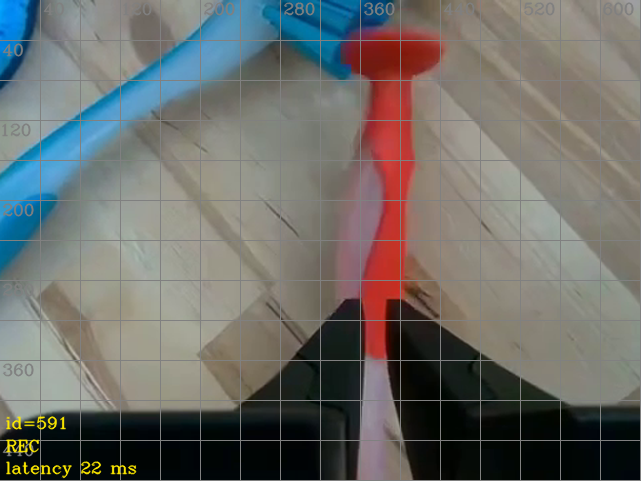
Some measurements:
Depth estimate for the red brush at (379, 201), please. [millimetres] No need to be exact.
138
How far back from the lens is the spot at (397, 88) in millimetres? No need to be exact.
135
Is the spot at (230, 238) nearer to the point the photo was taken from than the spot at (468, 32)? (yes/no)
No
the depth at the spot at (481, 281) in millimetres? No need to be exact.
141
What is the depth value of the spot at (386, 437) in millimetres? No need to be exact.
148
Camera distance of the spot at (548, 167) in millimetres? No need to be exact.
134
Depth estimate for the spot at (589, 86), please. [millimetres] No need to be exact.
129
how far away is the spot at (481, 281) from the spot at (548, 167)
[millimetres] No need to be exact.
42
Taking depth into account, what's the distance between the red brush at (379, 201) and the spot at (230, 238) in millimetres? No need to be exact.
60
